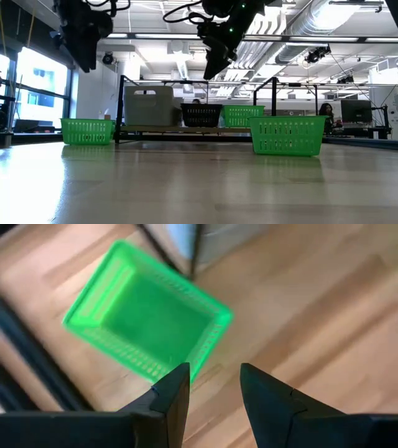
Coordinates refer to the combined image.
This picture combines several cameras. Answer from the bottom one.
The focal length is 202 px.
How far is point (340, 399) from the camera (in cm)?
28.7
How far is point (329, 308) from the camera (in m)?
0.285
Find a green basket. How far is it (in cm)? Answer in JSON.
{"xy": [146, 326], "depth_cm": 27.0}
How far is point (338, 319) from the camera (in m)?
0.286
